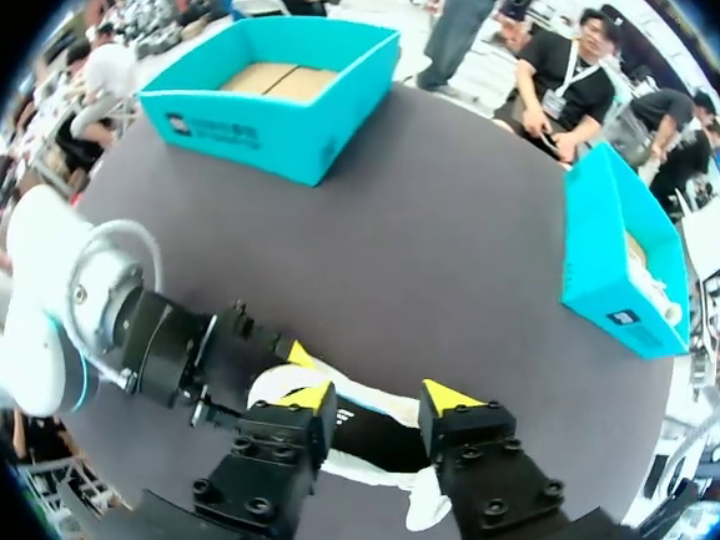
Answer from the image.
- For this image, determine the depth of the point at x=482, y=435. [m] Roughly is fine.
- 0.07 m
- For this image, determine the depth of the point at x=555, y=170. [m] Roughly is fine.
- 0.41 m
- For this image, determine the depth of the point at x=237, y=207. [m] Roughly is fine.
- 0.33 m
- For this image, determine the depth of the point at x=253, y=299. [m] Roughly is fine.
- 0.30 m
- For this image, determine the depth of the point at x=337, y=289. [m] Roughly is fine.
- 0.31 m
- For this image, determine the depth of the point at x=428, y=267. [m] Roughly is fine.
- 0.33 m
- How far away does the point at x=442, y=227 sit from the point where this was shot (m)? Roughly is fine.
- 0.34 m
